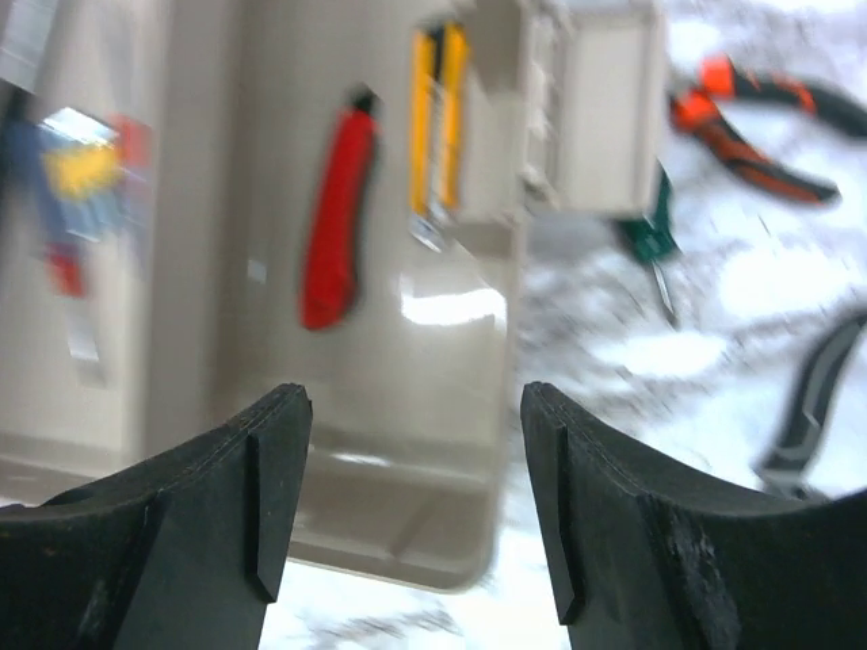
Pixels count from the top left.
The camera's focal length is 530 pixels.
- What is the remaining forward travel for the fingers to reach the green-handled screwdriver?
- ~142 mm
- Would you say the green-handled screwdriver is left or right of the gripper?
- Right
